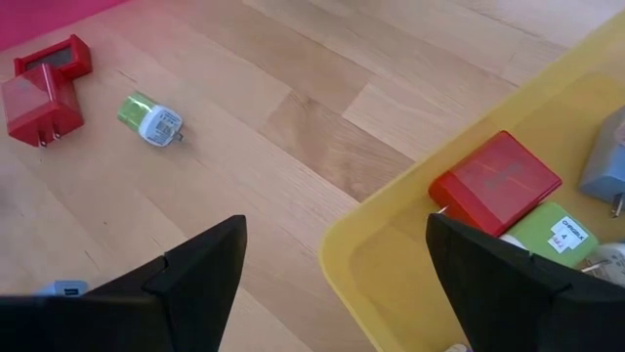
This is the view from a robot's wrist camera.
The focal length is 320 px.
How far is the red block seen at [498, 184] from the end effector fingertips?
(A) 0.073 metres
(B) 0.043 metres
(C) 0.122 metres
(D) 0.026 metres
C
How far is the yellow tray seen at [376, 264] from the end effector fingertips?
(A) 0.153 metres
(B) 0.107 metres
B
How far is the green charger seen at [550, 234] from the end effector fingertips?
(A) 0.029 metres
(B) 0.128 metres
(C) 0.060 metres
B
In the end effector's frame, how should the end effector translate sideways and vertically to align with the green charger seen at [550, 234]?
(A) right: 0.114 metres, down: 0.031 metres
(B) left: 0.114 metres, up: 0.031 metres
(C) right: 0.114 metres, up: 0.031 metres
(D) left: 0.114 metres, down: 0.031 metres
A
